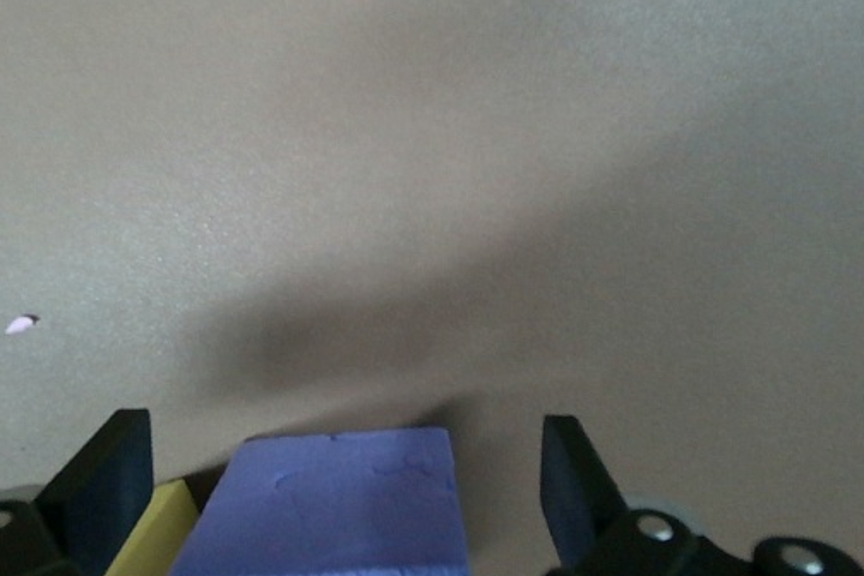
### Counting sideways only, which of the purple block @ <352, 515> or the yellow block @ <138, 571> sits farther from the right side of the frame?
the yellow block

### Scanning the photo from the right edge inward, does the yellow block @ <138, 571> show up earlier than the purple block @ <352, 515>?
no

